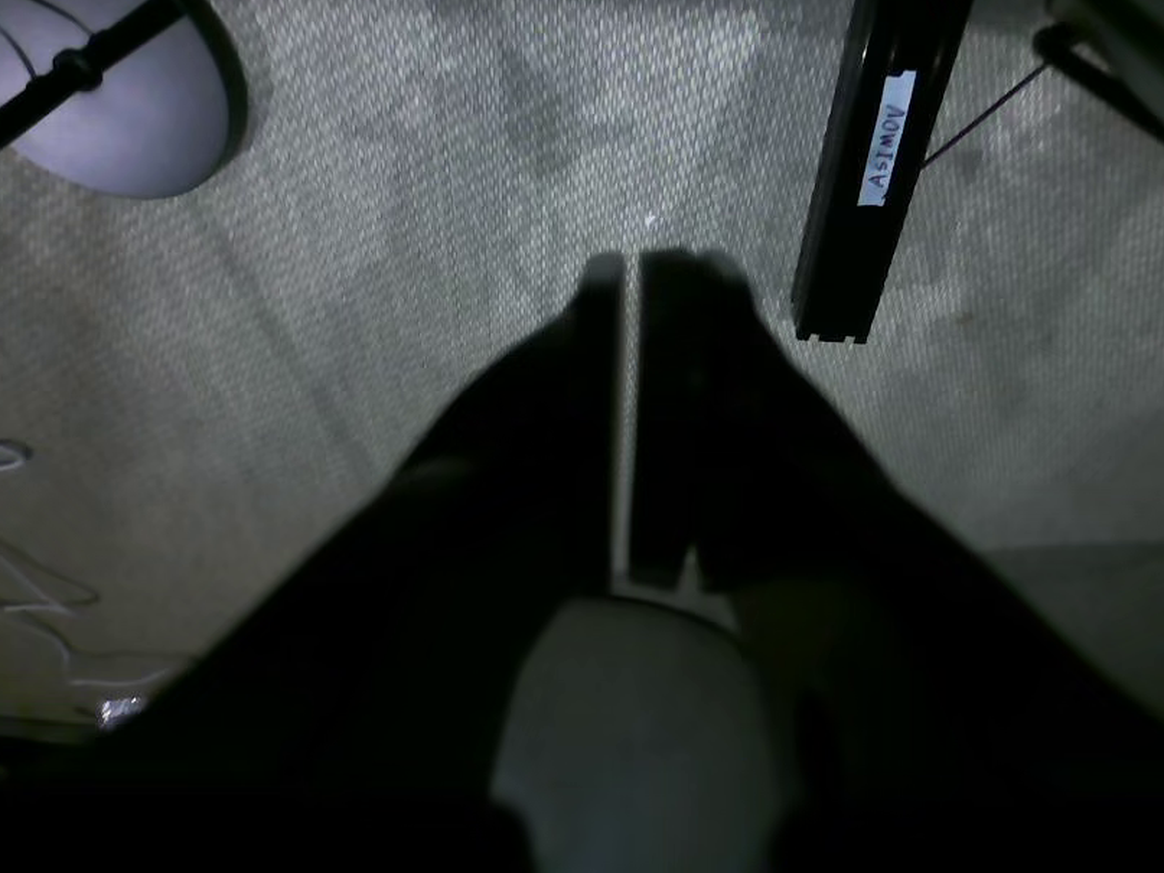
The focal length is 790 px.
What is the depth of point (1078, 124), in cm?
61.8
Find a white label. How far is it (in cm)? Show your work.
Position in the image: (887, 139)
Edges: (872, 205), (902, 73)
Size in the image = sqrt((902 - 872)**2 + (205 - 73)**2) = 135 px
Real size ~ 9.9 cm
Distance = focal length * real size / size in the image = 790 * 9.9 / 135 = 57.9 cm
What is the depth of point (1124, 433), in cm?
81.7
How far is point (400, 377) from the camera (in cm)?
80.3
